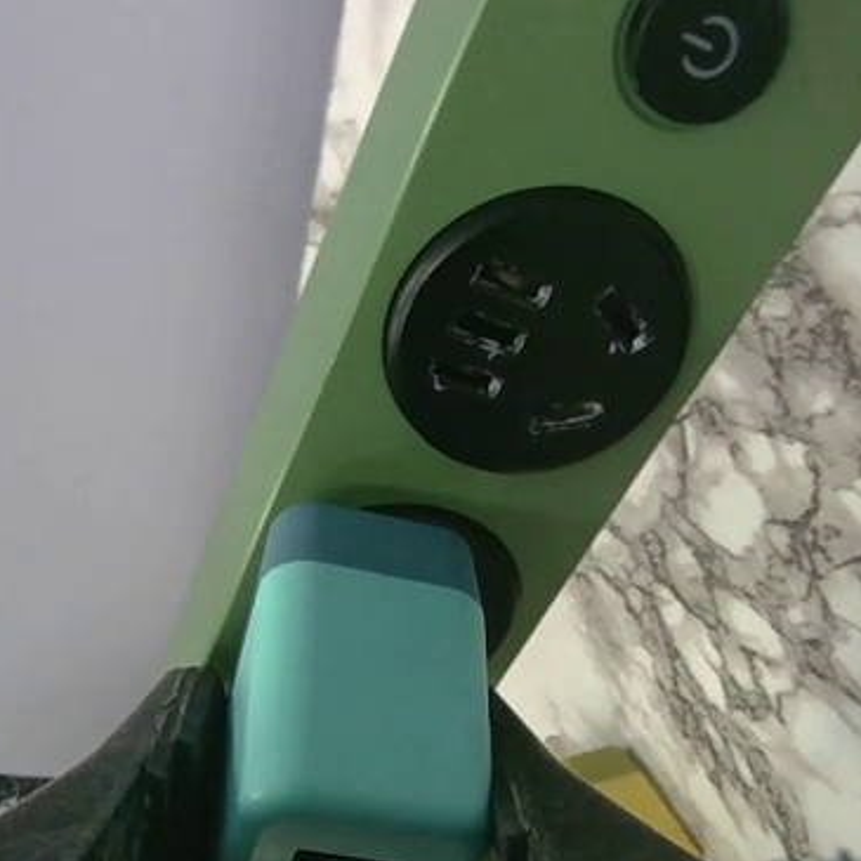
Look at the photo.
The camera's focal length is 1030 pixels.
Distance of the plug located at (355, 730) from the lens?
about 10 cm
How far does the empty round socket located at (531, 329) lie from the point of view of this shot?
about 11 cm
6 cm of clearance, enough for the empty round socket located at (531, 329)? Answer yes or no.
yes
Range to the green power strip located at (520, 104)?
about 10 cm
